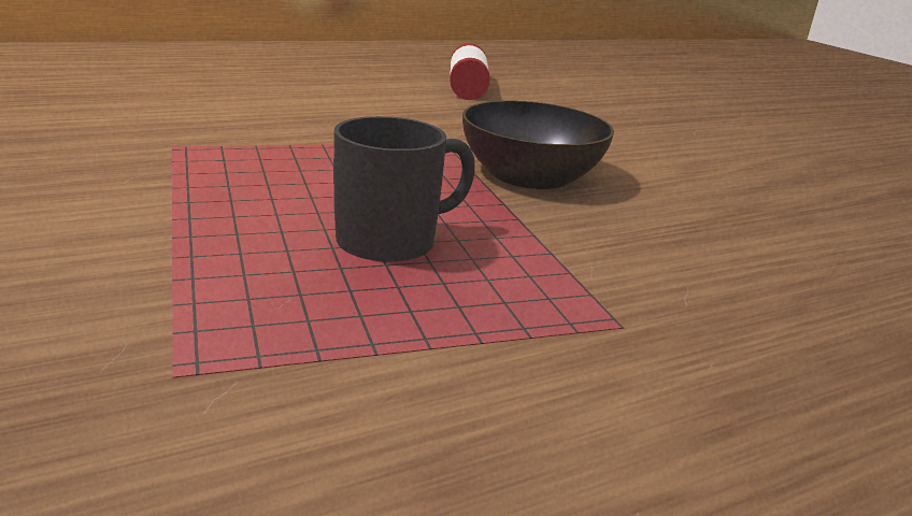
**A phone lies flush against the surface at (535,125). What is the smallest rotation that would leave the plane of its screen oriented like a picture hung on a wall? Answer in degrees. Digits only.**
26

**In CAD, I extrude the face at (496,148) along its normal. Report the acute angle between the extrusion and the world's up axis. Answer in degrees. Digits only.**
74

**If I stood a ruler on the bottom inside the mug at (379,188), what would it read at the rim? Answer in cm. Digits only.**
7.5

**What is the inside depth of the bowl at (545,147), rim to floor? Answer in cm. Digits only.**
4.8

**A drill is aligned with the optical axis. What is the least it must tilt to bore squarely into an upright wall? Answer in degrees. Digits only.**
26

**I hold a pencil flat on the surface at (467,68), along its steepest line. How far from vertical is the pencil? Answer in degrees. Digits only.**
0

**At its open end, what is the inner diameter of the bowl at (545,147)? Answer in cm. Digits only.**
13.2

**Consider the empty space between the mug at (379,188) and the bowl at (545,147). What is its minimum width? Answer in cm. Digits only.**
7.5

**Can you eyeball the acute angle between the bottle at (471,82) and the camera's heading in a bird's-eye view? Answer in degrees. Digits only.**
2

